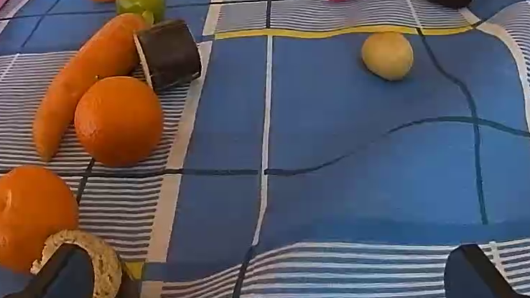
**Question:** If the image were flipped left-to-right, on which side of the green fruit near column 141, row 1 would the pale round fruit near column 387, row 56 be, left or right?
**Answer:** Left

**Question:** Working leftmost-first in the camera view, which should be grasped before the other, the green fruit near column 141, row 1 or the pale round fruit near column 387, row 56?
**Answer:** The green fruit

